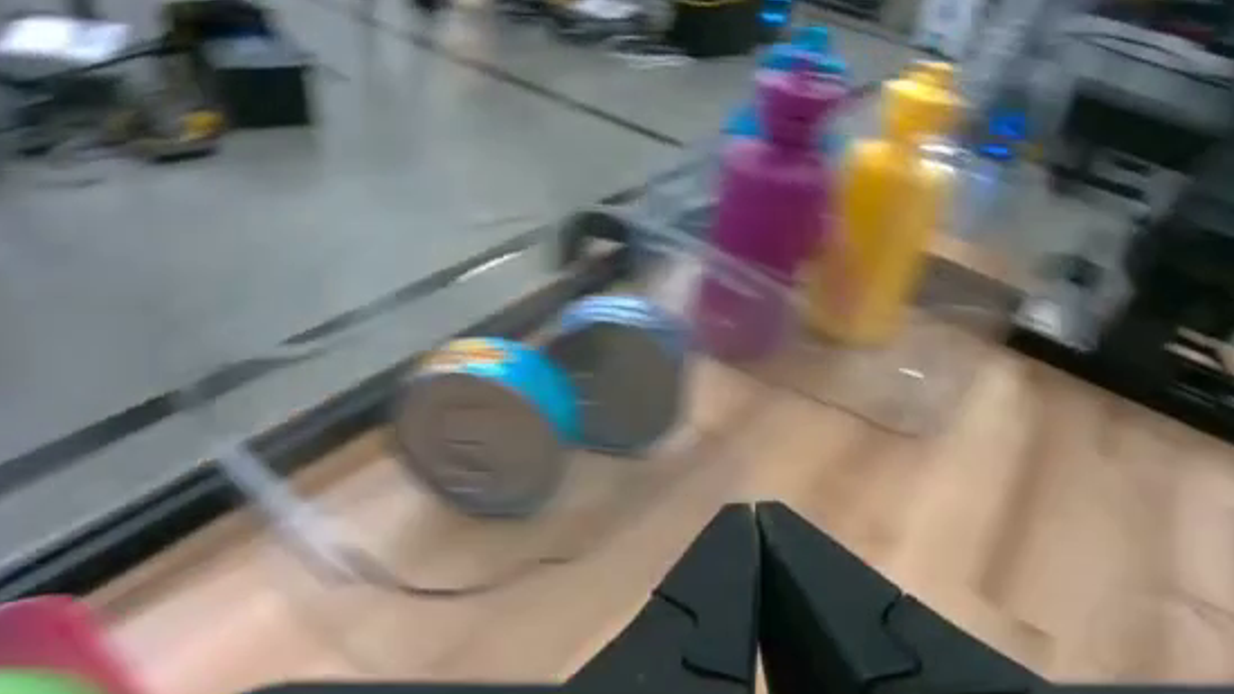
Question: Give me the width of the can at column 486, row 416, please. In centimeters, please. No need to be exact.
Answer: It measures about 8 centimeters.

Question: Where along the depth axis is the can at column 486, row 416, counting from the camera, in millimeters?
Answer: Somewhere near 337 millimeters.

